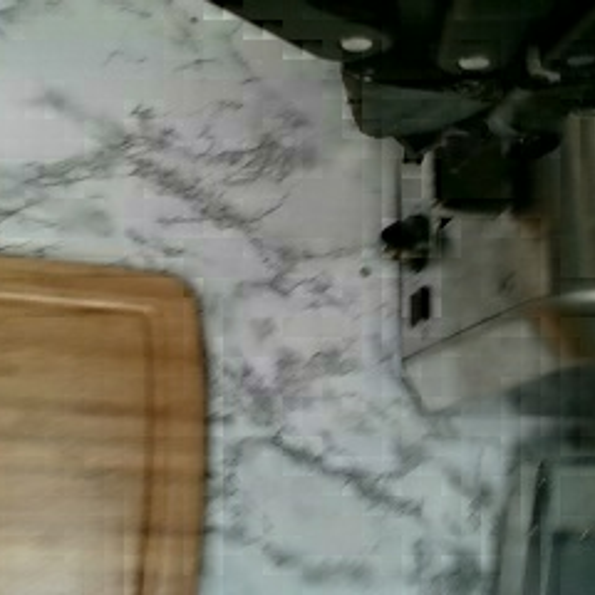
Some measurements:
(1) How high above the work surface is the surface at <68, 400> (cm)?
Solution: 1.9 cm.
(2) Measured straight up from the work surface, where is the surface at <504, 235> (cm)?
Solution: 14.0 cm.
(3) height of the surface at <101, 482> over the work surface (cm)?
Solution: 1.9 cm.
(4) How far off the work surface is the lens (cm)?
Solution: 39.3 cm.
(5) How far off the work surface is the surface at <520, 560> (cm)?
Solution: 5.0 cm.
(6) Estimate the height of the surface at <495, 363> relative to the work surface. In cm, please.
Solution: 11.7 cm.
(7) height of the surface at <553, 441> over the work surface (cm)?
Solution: 0.0 cm.
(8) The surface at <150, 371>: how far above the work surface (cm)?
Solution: 1.8 cm.
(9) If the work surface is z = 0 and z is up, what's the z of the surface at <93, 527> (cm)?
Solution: 1.9 cm.
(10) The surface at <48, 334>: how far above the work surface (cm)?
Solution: 1.9 cm.
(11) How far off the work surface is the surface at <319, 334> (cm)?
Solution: 0.0 cm.
